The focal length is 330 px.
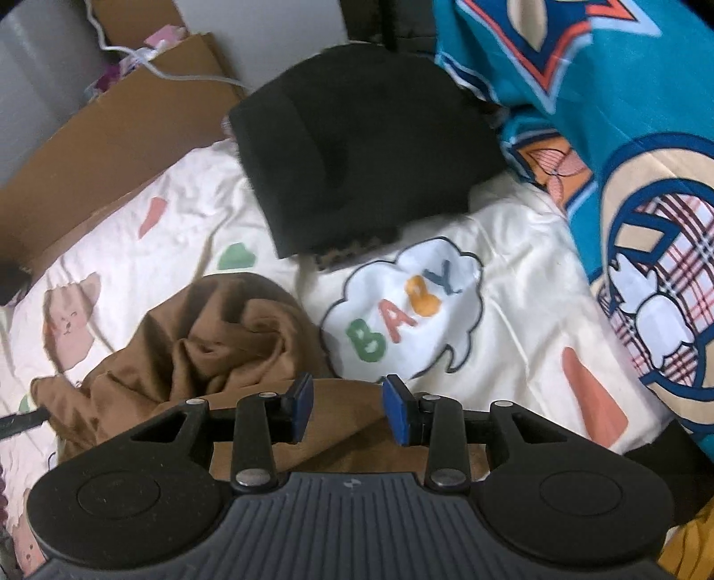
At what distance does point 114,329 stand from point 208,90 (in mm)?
407

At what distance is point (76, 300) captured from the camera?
1.368ft

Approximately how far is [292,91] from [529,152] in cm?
29.5

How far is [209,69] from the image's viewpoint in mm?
394

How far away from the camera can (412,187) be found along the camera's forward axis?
308mm

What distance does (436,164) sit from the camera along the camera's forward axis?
0.309 m

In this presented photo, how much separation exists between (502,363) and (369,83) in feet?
1.094

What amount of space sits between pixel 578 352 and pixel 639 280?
99mm

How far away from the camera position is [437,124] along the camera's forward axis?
0.311 meters

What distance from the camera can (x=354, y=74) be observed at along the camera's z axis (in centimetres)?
33.1

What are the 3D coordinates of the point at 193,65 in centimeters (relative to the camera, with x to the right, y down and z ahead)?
(-25.8, -38.0, 37.7)

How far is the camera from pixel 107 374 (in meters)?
0.238

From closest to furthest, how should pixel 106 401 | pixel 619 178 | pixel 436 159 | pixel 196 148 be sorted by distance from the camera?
pixel 619 178 < pixel 106 401 < pixel 436 159 < pixel 196 148

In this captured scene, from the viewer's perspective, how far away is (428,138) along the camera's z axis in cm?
31.0

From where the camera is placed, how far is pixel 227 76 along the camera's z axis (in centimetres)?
42.3

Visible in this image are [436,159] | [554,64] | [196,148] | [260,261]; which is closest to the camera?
[554,64]

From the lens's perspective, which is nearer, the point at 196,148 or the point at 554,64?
the point at 554,64

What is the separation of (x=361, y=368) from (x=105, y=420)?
0.807 ft

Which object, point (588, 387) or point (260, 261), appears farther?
point (260, 261)

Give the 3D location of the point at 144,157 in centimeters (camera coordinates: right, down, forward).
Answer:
(-41.1, -28.4, 50.1)

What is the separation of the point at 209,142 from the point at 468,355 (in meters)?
0.568

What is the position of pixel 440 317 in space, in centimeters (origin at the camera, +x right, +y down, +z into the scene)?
(7.5, 1.3, 28.6)

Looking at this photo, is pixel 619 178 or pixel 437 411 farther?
pixel 619 178
